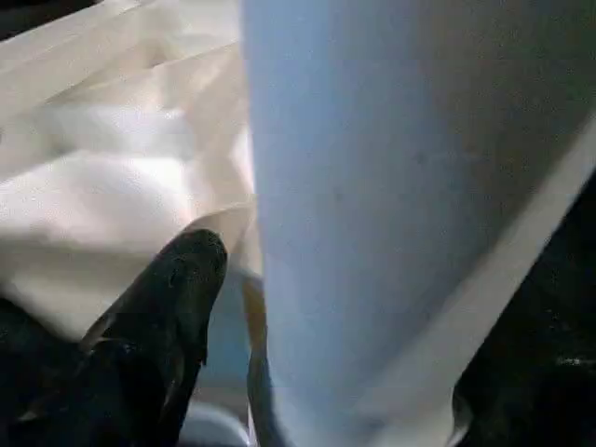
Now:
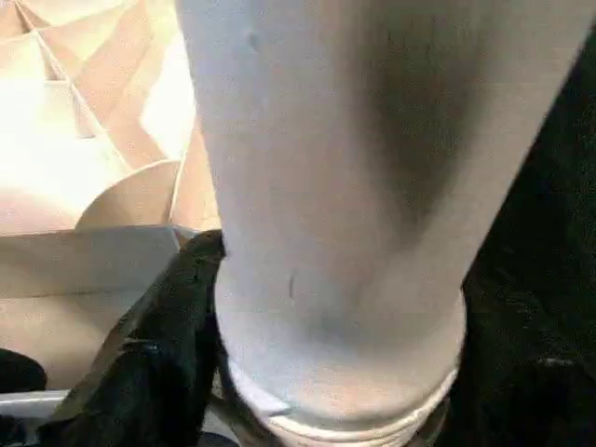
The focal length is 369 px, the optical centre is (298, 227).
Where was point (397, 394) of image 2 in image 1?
out of view
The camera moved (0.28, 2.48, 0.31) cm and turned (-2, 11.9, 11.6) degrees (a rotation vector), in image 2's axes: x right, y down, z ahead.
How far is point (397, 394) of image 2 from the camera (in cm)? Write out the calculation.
Same point in image 1: out of view, so can't triangulate
Depth ≈ 7.1 cm
